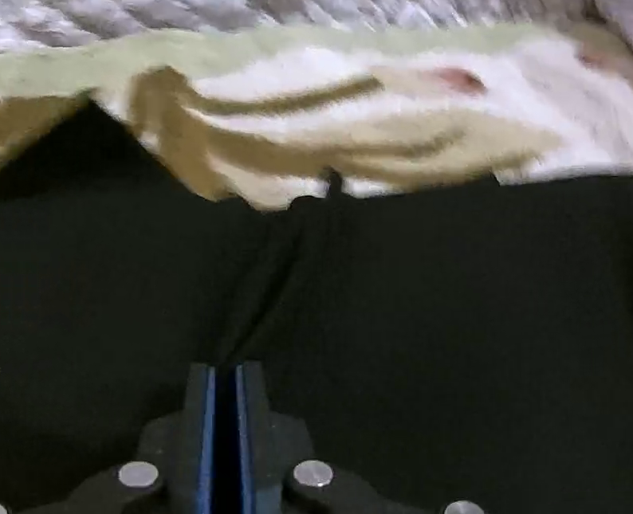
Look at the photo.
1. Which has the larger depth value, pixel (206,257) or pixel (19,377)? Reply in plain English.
The farther one is pixel (206,257).
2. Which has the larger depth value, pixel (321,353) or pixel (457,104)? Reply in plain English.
The farther one is pixel (457,104).
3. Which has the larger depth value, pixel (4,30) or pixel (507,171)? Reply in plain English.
The farther one is pixel (4,30).
